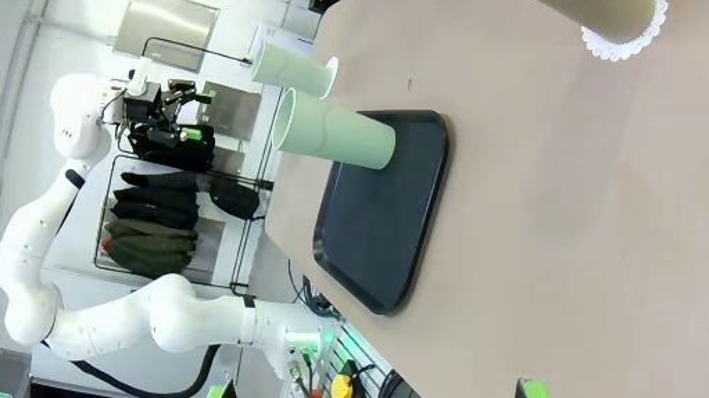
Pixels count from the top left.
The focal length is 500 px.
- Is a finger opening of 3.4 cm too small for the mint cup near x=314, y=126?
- Yes.
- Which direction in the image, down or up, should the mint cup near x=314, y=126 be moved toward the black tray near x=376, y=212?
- Down.
